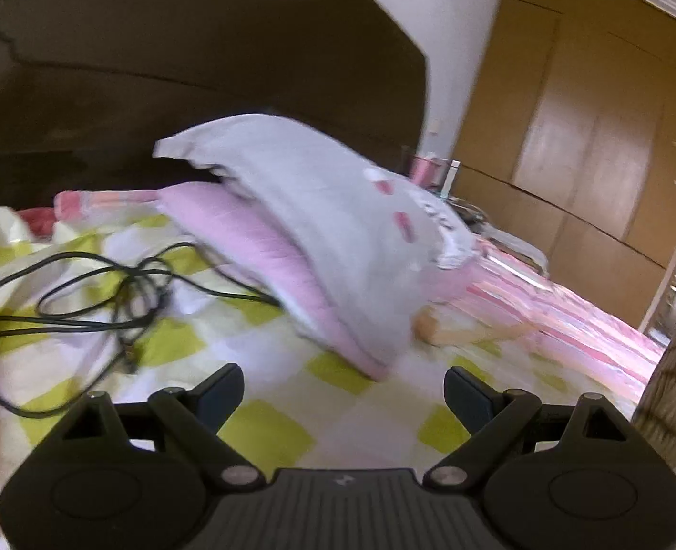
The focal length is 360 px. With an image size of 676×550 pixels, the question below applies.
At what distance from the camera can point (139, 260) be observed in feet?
1.090

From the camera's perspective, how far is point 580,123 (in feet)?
5.584

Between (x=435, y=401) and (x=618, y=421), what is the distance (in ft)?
0.781

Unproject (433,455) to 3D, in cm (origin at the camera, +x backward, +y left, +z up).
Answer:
(-23.4, -7.1, -13.4)

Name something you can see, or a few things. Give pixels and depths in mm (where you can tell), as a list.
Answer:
- tangled black cable (102,290)
- yellow-checked bedsheet (283,376): 266 mm
- grey pillow (341,223): 342 mm

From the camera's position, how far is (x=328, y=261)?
1.048 ft

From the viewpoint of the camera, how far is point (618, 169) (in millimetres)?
1632

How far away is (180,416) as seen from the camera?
0.254ft

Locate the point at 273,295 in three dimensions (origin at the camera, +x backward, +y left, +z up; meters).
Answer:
(-0.346, 0.063, -0.020)

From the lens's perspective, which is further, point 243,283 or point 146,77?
point 146,77

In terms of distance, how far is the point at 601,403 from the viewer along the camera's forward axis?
0.243ft

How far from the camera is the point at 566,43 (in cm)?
160.4

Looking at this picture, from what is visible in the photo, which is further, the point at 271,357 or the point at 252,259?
the point at 252,259

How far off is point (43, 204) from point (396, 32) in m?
1.098

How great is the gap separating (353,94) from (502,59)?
172.4 centimetres

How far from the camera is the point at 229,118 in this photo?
40.8 centimetres

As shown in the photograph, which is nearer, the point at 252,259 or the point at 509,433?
the point at 509,433

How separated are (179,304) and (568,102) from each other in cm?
241.4
